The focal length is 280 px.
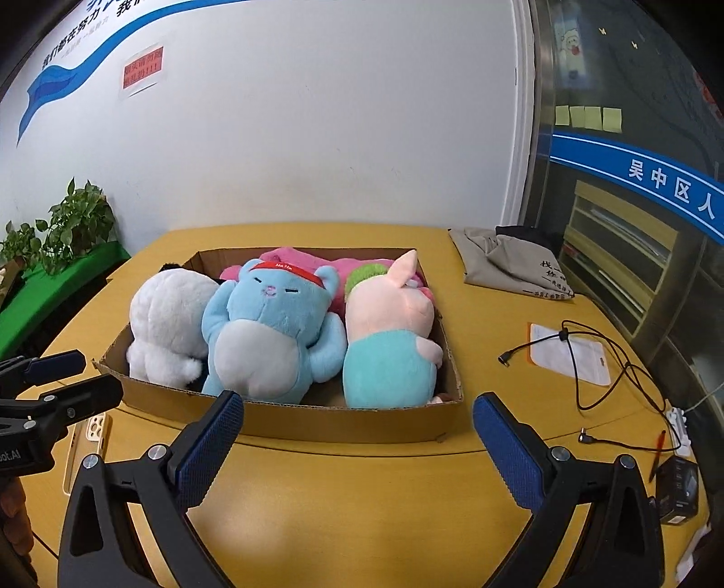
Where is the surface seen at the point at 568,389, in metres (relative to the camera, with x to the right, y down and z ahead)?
(0.328, 0.119, 0.330)

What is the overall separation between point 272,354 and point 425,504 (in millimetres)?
218

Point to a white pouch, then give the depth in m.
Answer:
[565,358], 0.383 m

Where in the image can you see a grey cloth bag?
(511, 262)

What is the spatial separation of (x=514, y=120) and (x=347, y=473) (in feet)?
3.32

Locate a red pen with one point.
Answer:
(657, 457)

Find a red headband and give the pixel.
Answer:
[289, 269]

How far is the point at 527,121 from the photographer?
61.1 cm

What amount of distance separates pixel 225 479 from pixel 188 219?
38.31 inches

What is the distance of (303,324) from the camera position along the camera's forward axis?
300 mm

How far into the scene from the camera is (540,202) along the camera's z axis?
0.75 metres

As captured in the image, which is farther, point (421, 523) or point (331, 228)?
point (331, 228)

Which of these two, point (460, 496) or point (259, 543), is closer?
point (259, 543)

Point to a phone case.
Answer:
[88, 443]

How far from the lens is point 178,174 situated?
2.549 ft

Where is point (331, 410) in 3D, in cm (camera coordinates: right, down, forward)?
(-2.2, 8.8, 24.1)

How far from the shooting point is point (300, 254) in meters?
0.42

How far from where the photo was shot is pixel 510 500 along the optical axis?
21.3 cm

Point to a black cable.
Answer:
(602, 362)

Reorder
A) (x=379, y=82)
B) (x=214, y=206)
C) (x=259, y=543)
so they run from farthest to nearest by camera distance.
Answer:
1. (x=214, y=206)
2. (x=379, y=82)
3. (x=259, y=543)

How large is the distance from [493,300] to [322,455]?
0.45 metres

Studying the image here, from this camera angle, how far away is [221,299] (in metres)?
0.31

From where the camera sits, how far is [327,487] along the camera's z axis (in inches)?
9.53
